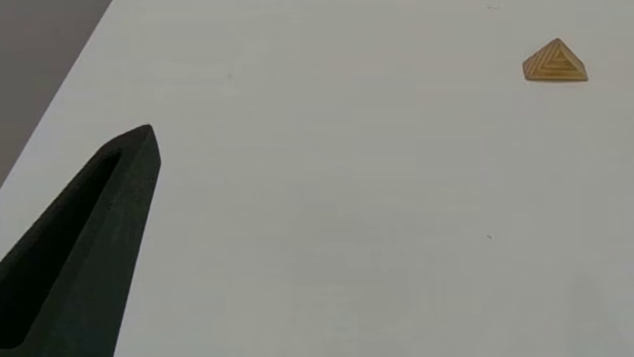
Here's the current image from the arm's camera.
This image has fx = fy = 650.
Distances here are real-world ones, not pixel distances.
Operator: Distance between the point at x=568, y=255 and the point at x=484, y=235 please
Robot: 0.049 m
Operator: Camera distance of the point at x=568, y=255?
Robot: 0.359 m
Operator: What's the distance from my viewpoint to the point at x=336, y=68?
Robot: 0.523 m
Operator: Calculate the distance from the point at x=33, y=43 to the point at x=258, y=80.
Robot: 0.428 m
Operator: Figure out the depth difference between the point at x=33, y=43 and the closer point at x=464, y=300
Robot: 0.465 m
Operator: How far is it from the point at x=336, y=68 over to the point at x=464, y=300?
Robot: 0.245 m
